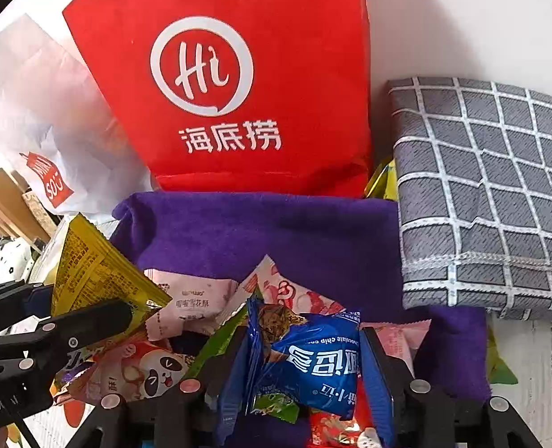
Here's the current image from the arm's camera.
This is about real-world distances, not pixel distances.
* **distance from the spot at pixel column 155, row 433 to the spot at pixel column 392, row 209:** 20cm
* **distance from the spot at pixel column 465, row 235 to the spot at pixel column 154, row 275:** 22cm
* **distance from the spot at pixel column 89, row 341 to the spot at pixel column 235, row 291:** 11cm
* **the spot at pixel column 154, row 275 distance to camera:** 19cm
